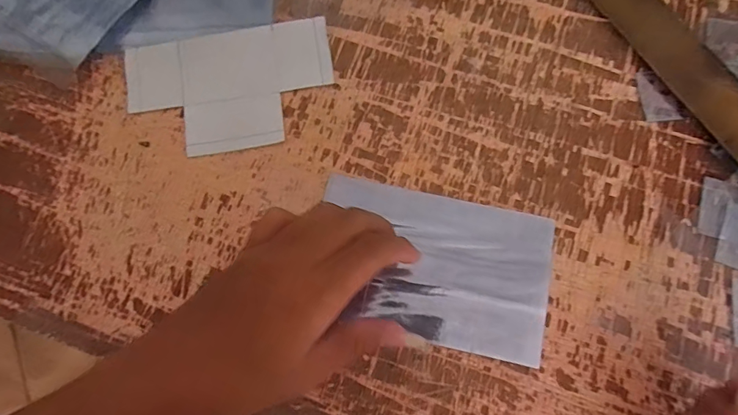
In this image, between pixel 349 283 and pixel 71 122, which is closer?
pixel 349 283

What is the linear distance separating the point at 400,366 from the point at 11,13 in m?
0.420

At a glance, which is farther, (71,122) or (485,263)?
(71,122)

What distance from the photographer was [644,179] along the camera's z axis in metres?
0.333

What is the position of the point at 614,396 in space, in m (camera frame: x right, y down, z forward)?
(0.164, 0.126, 0.291)

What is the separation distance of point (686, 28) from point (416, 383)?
369 mm

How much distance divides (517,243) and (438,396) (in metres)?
0.119

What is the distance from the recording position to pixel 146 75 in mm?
361

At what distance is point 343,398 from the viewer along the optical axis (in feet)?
0.970

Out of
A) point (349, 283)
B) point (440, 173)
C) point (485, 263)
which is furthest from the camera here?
point (440, 173)

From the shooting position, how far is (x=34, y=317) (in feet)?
1.032

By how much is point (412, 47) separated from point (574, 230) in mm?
198

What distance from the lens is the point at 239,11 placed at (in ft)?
1.221

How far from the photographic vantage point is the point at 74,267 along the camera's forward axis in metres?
0.323

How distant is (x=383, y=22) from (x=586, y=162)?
0.668 feet

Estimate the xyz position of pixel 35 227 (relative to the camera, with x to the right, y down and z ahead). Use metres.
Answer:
(-0.255, 0.015, 0.332)

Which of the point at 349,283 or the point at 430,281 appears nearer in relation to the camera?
the point at 349,283

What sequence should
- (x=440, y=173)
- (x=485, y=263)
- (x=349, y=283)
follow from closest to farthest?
(x=349, y=283) < (x=485, y=263) < (x=440, y=173)

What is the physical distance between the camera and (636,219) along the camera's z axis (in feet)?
1.060

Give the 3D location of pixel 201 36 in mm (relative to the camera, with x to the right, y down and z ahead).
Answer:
(-140, -143, 364)

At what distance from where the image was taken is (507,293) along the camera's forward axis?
0.301m

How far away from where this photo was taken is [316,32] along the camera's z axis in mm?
366

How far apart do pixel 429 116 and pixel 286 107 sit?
0.116 meters
